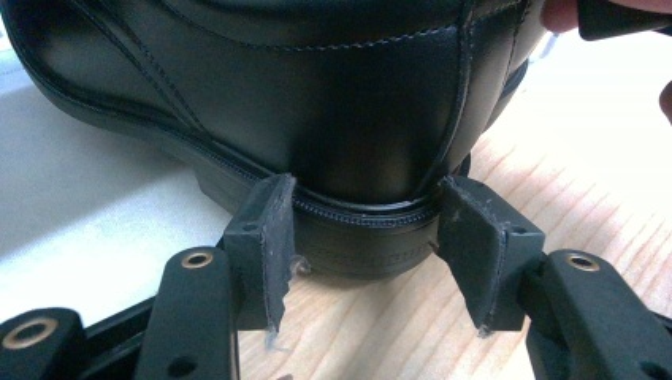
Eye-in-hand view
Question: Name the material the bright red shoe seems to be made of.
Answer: The shoe is black rather than red, and it looks like smooth leather.

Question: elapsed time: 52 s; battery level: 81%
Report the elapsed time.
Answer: 52 s

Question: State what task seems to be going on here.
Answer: Gripping a shoe by its heel

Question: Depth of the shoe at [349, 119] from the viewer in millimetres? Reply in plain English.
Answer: 92mm, roughly.

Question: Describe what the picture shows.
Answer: Two dark gripper jaws are positioned on either side of the heel of a black shoe with visible stitching, above a light wood-grain surface, with part of a hand at the upper right.

